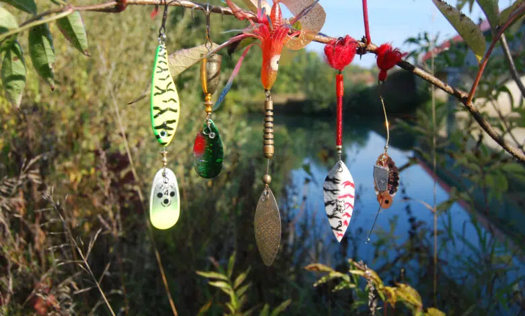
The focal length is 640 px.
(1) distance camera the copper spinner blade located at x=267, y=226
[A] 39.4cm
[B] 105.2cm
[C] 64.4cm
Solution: A
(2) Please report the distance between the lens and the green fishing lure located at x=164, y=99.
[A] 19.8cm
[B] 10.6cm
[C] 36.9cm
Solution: C
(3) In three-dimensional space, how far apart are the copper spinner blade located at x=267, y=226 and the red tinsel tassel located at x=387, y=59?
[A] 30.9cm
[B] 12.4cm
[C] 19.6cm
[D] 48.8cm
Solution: B
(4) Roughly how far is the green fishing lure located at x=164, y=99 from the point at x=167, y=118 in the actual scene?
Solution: 1.2cm
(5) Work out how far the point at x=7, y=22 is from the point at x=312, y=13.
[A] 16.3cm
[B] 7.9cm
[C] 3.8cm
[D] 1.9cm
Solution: A
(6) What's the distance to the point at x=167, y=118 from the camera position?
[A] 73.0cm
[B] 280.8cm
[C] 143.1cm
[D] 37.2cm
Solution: D
